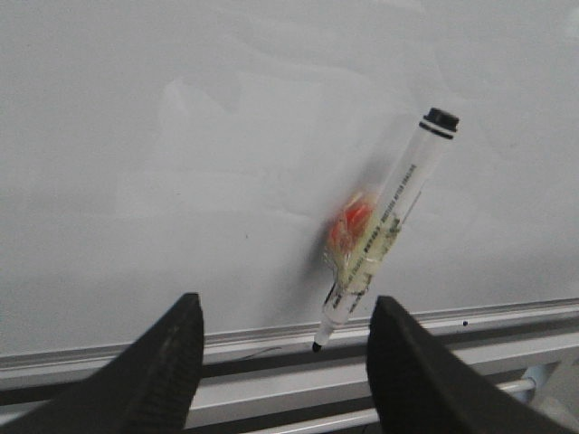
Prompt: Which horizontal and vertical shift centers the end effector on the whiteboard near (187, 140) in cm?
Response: 3.6 centimeters to the left; 3.5 centimeters up.

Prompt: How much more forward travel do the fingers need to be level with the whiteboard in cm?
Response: 6.3 centimeters.

